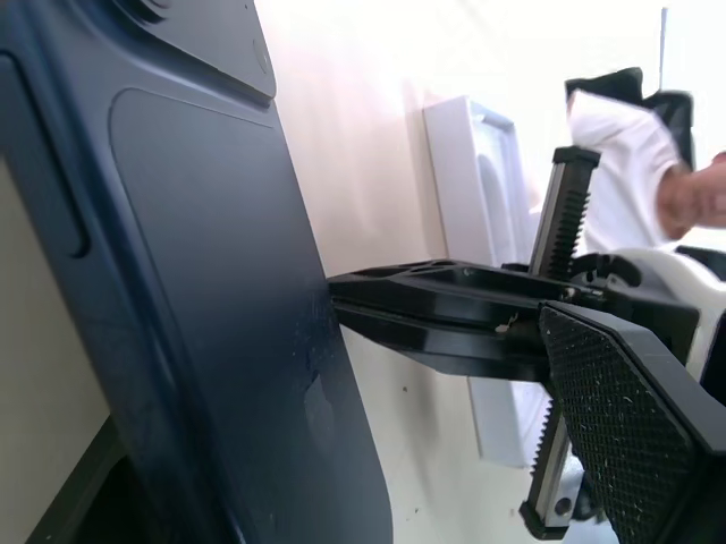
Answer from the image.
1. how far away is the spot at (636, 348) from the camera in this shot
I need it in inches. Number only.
2.8
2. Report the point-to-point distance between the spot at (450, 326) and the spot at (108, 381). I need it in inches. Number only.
3.2
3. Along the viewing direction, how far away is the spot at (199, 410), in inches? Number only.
2.2
